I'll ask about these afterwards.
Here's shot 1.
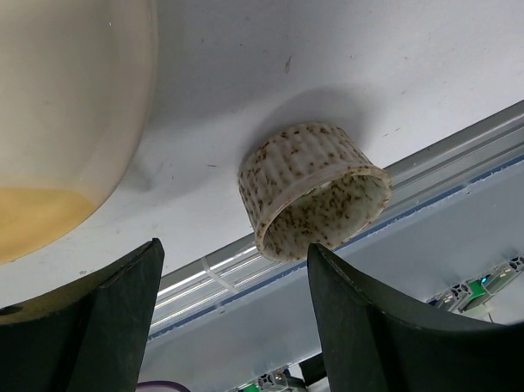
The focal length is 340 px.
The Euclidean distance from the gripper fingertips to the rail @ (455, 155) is 7.4 inches.
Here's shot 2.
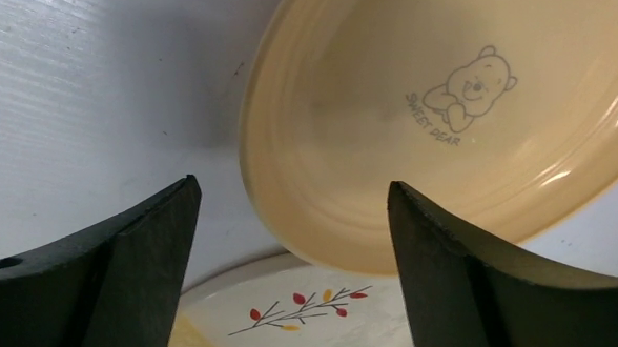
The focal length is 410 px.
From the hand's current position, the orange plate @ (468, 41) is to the right.
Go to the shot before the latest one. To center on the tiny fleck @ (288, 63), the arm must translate right.
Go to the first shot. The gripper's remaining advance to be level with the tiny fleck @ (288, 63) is 2.0 inches.
